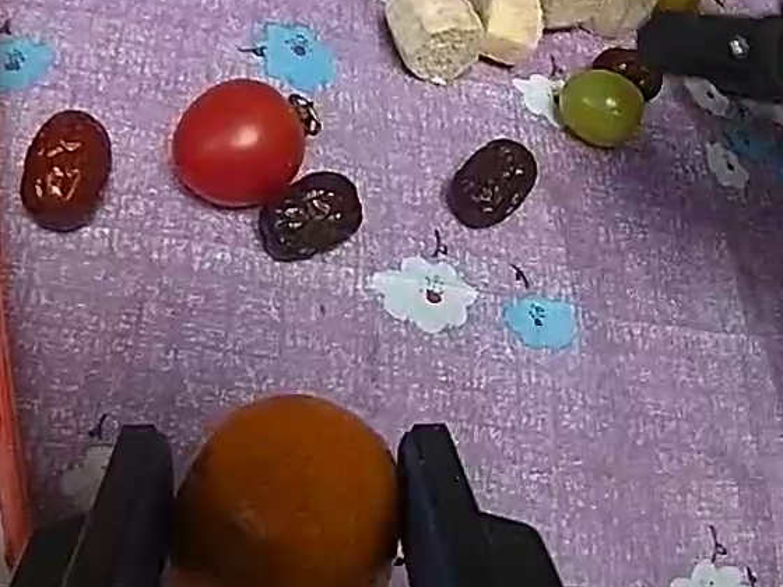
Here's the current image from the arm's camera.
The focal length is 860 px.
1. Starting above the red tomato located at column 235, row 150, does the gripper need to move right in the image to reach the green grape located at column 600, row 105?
yes
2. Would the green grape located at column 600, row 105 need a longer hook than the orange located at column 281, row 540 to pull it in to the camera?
yes
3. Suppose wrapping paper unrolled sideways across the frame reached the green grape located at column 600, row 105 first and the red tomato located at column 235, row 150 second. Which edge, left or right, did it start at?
right
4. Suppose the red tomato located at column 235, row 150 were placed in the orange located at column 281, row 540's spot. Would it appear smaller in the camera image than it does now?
no
